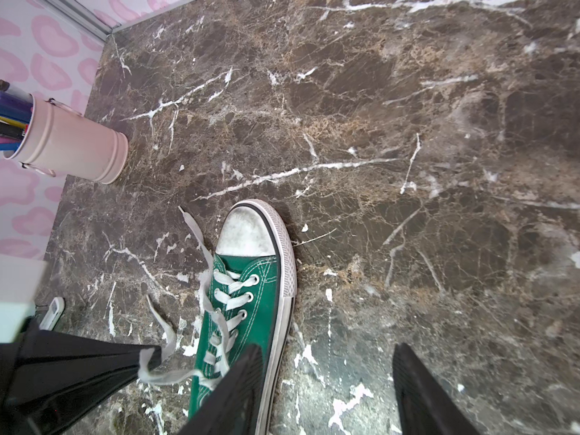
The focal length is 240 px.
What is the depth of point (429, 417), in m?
0.063
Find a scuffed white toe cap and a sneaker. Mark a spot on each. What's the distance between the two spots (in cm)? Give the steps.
Scuffed white toe cap: pixel (244, 239), depth ≈ 23.8 cm
Sneaker: pixel (251, 293), depth ≈ 23.3 cm
Difference in the image plane ≈ 4.9 cm
Depth difference = 23.8 - 23.3 = 0.5 cm
Straight-line distance = √(difference in the image plane² + depth difference²) = √(4.9² + 0.5²) = 4.9 cm
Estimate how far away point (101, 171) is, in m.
0.409
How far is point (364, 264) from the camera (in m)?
0.227
